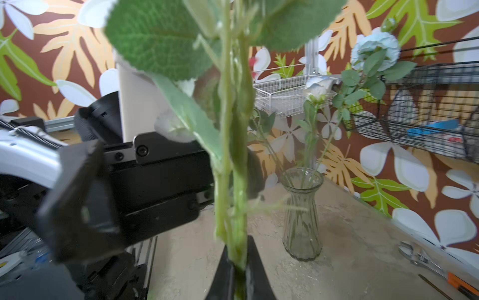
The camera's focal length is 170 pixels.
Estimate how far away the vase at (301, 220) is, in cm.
42.2
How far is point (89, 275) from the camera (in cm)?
31.8
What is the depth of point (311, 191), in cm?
37.5
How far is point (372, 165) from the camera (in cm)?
56.2
